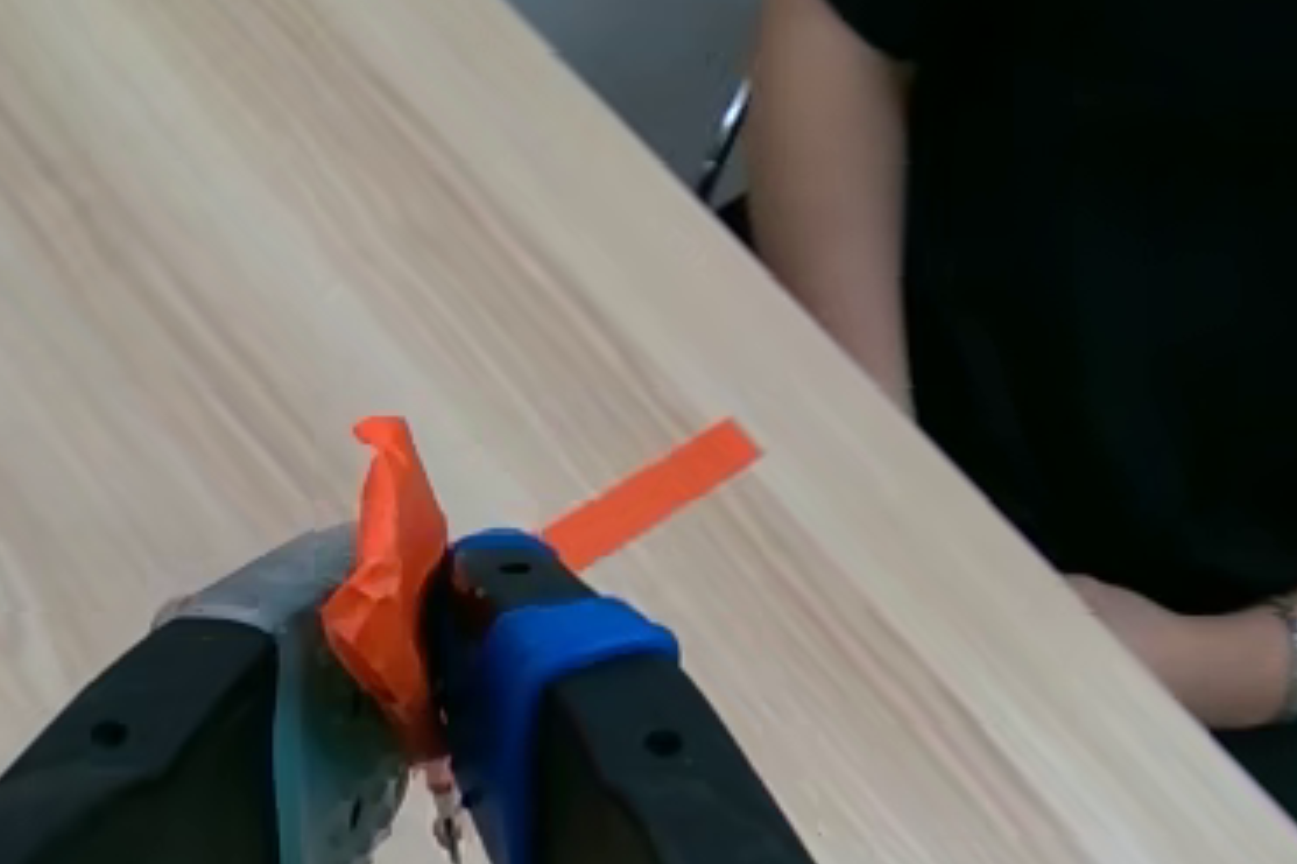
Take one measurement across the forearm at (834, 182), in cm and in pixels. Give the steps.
Real span ~ 7.4 cm
Edges: (753, 184), (904, 182)
Apparent span = sqrt((904 - 753)**2 + (184 - 182)**2) = 151 px
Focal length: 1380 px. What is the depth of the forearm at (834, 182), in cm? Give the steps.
Distance = focal length * real span / apparent span = 1380 * 7.4 / 151 = 67.6 cm
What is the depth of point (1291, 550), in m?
0.669
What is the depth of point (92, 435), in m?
0.455
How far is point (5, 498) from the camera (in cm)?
43.7
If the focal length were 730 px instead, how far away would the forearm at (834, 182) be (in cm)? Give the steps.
Distance = focal length * real span / apparent span = 730 * 7.4 / 151 = 35.8 cm
